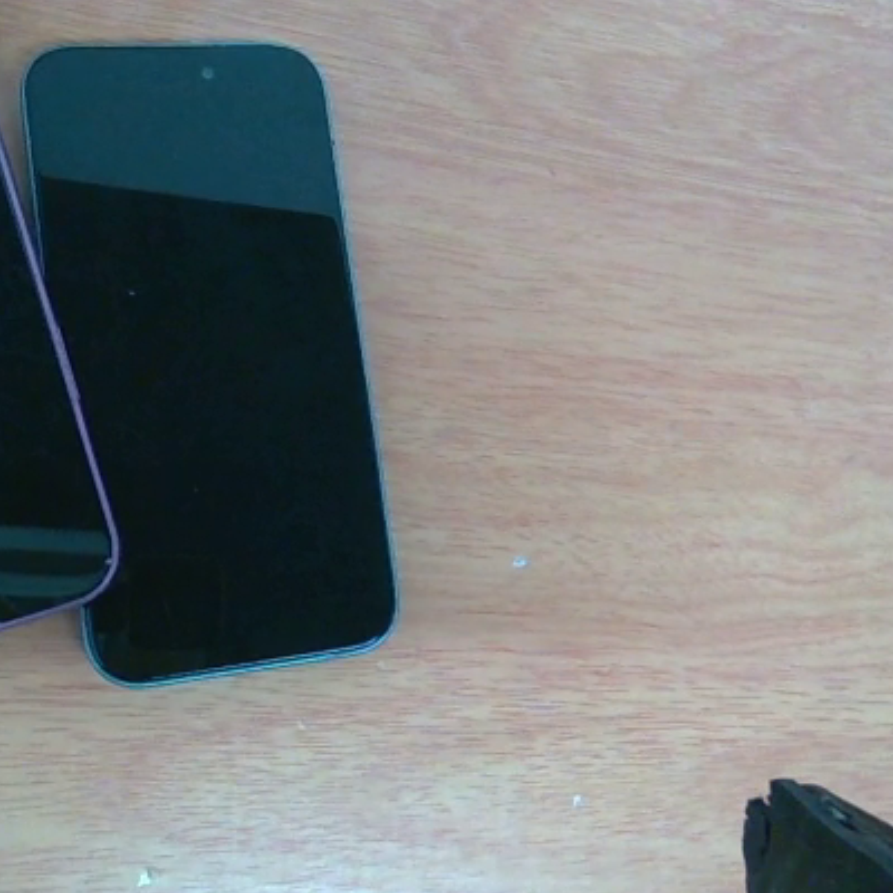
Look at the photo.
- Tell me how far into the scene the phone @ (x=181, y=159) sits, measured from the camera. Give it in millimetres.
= 201
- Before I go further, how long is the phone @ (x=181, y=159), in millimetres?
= 145
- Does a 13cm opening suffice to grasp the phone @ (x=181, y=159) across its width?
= Yep.
